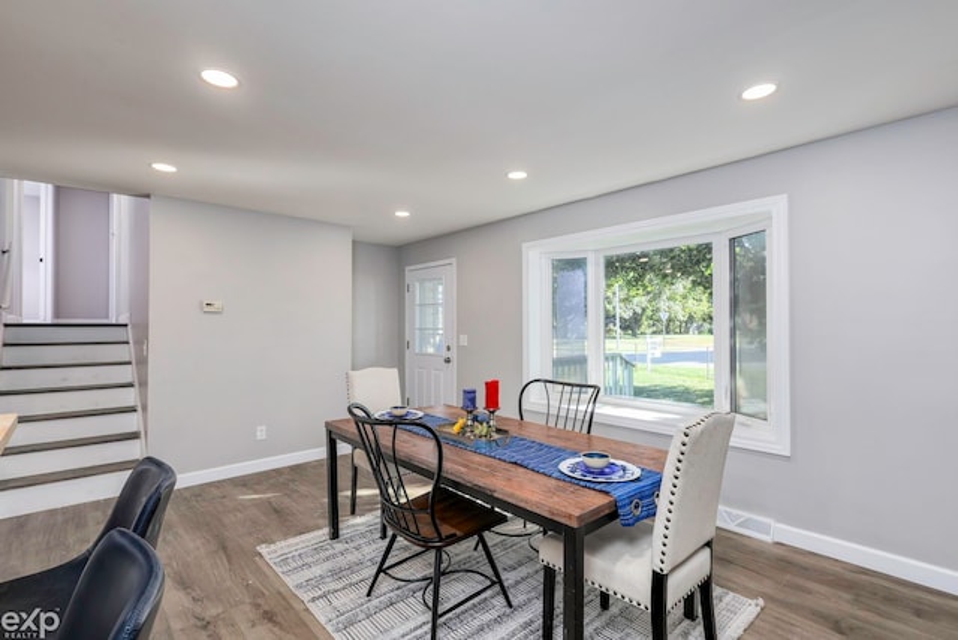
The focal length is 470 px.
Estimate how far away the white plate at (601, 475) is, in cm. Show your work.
Edges: (557, 467), (642, 473)
True size ≈ 33.7 cm
Apparent size = √((642 − 557)² + (473 − 467)²) = 85 px
Depth = focal length × true size ÷ apparent size = 470 × 33.7 ÷ 85 = 186.3 cm
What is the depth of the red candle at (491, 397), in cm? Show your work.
Edges: (492, 379), (492, 411)
True size ≈ 16.7 cm
Apparent size = 411 − 379 = 32 px
Depth = focal length × true size ÷ apparent size = 470 × 16.7 ÷ 32 = 245.3 cm
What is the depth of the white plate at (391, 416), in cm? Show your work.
Edges: (374, 414), (424, 414)
True size ≈ 30.5 cm
Apparent size = 424 − 374 = 50 px
Depth = focal length × true size ÷ apparent size = 470 × 30.5 ÷ 50 = 286.7 cm
